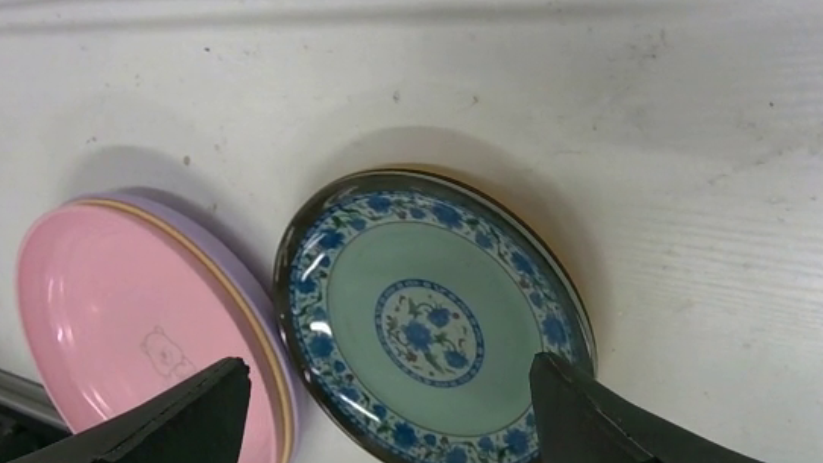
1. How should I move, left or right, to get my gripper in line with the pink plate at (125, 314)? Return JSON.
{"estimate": "left"}
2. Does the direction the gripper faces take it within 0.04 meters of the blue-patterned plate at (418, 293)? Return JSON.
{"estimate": false}
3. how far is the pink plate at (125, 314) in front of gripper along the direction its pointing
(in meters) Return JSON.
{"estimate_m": 0.137}
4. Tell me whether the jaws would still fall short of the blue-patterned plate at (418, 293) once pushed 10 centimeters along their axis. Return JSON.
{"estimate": false}
